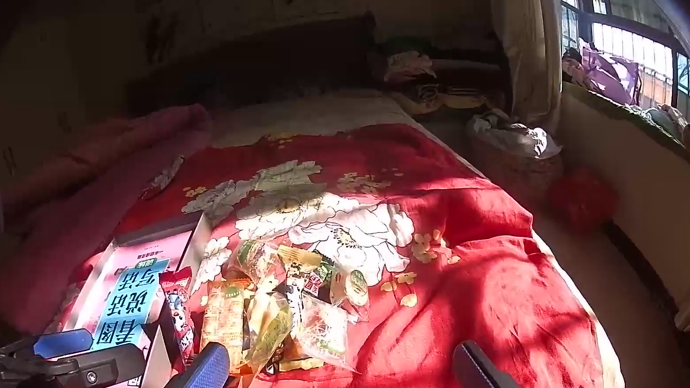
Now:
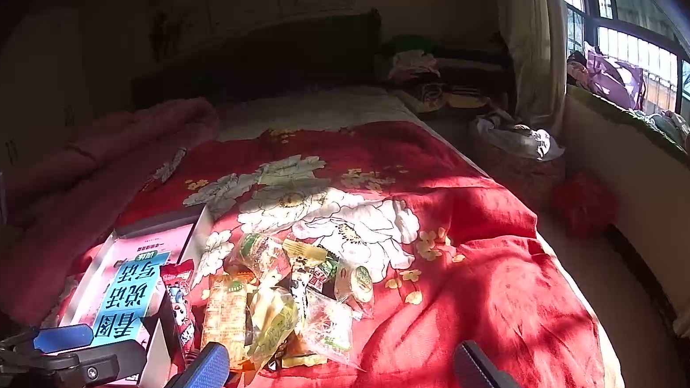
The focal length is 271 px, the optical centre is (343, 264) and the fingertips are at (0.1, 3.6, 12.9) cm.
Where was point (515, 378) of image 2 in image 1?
[513, 378]
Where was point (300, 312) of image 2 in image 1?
[296, 317]
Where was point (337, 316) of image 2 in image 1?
[332, 320]
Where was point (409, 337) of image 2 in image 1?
[404, 339]
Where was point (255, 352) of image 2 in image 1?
[253, 357]
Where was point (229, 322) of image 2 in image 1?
[226, 328]
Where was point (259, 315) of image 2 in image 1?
[256, 320]
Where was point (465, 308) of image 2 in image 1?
[460, 309]
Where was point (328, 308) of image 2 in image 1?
[322, 312]
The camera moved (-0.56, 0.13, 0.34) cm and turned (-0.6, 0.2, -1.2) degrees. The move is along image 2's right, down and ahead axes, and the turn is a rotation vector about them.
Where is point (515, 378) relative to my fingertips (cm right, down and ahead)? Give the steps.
Same point in image 1: (513, 378)
Lens distortion: too large to triangulate
Estimated depth ≈ 17.2 cm
Right of the camera ≈ 13.9 cm
Down from the camera ≈ 9.1 cm
Offset = (right, down, depth) - fingertips = (13.9, 9.1, 17.2) - (0.1, 3.6, 12.9) = (13.8, 5.5, 4.3) cm
Between the fingers? no
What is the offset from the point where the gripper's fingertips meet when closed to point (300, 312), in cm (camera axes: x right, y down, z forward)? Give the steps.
Same point in image 1: (296, 317)
Lens distortion: small
Corrected for the turn = (296, 317) rotated by (0.6, -0.2, 1.2) degrees = (294, 313)
Disparity in x = 294 - 300 = -6 px, too small to triangulate
Estimated depth ≈ 21.6 cm
Right of the camera = (x - centre x) * depth / focal length = (300 - 343) * 21.6 / 271 = -3.4 cm
Down from the camera = (y - centre y) * depth / focal length = (312 - 264) * 21.6 / 271 = 3.8 cm
Offset = (right, down, depth) - fingertips = (-3.4, 3.8, 21.6) - (0.1, 3.6, 12.9) = (-3.5, 0.2, 8.7) cm
Between the fingers? no
